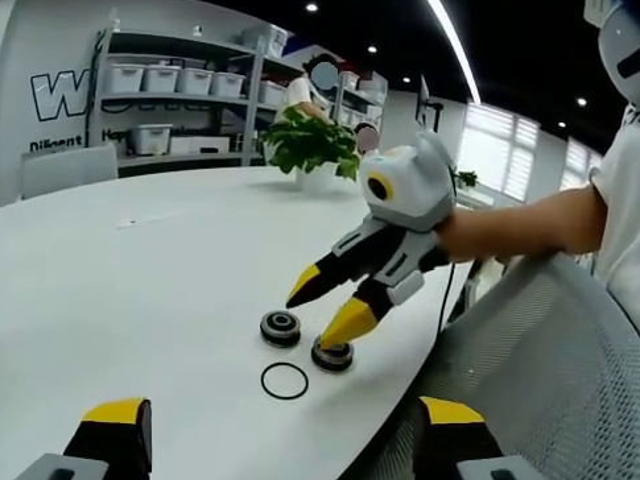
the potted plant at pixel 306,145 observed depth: 36in.
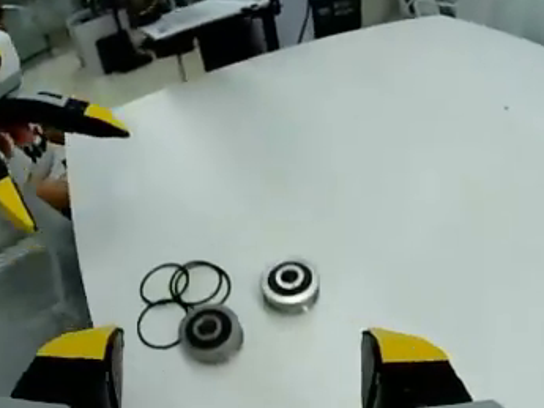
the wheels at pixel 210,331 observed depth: 8in.
